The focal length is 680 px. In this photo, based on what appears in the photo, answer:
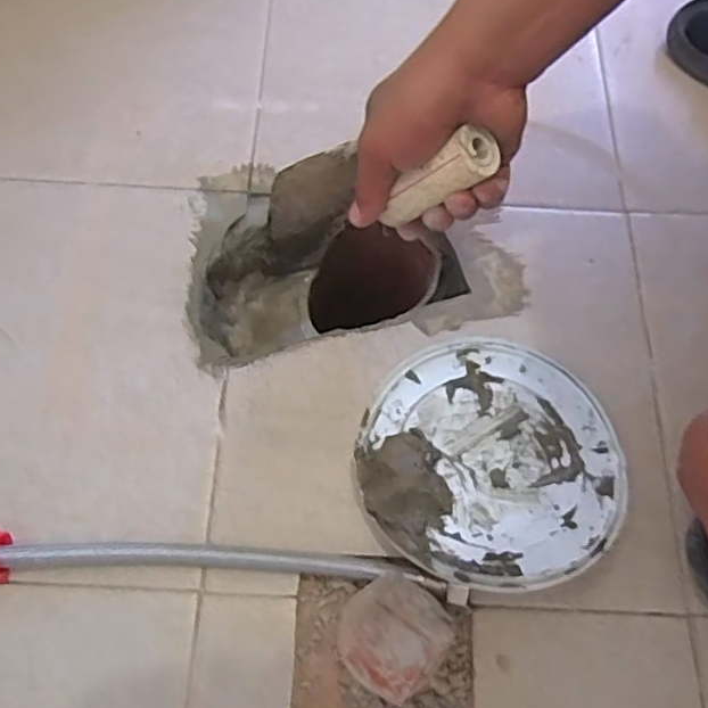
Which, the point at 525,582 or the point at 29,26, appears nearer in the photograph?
the point at 525,582

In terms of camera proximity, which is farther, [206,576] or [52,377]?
[52,377]

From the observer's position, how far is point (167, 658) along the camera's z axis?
0.402 metres

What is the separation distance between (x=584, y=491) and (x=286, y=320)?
27.0 centimetres

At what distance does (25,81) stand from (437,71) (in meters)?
0.412

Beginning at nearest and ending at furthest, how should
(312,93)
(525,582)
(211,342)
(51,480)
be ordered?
(525,582)
(51,480)
(211,342)
(312,93)

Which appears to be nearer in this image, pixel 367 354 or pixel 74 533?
pixel 74 533

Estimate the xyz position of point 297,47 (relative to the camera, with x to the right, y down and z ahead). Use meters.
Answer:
(-0.050, -0.273, 0.601)

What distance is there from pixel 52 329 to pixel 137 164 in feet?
0.498

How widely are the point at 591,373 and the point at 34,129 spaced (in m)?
0.480

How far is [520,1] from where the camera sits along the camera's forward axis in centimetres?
33.0

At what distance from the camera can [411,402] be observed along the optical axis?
46.5 centimetres

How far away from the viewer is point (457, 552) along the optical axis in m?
0.412

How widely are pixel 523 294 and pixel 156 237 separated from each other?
0.281m

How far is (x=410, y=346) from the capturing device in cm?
48.4

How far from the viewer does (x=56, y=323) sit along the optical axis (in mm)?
487

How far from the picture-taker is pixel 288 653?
408mm

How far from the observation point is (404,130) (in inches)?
14.46

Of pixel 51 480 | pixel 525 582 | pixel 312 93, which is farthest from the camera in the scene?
pixel 312 93

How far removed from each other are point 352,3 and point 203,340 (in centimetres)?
36.1

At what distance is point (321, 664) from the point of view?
406 millimetres

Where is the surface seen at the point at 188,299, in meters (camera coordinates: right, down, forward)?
(-0.122, -0.040, 0.497)

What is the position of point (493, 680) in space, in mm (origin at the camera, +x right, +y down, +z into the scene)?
(82, 191, 402)
